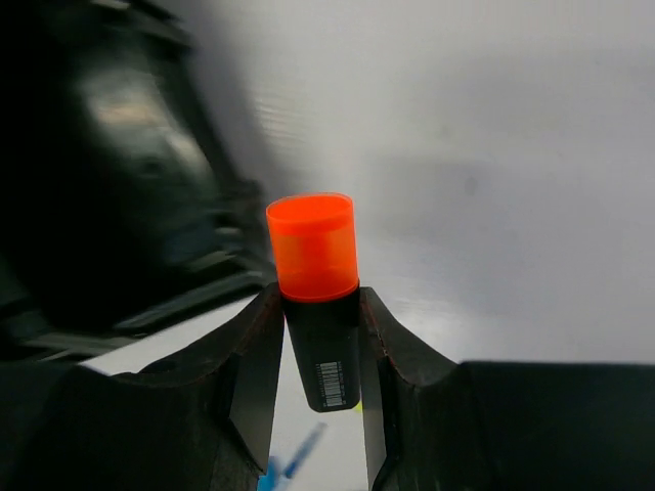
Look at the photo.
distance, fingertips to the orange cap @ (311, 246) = 3 centimeters
